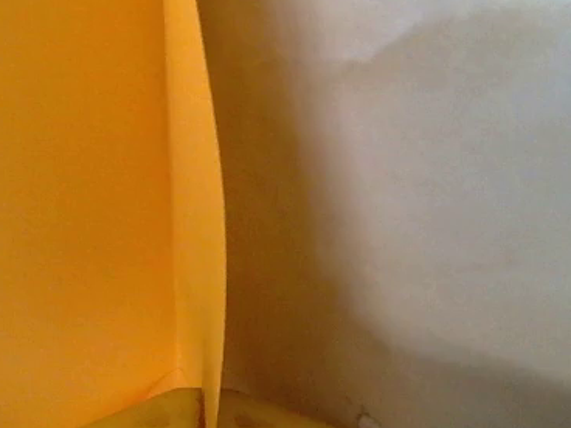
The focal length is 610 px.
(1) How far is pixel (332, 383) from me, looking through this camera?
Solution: 7.9 cm
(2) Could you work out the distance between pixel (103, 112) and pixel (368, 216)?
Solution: 3.7 cm
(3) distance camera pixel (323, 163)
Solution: 6.8 cm
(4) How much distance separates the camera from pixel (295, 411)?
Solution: 8.9 cm
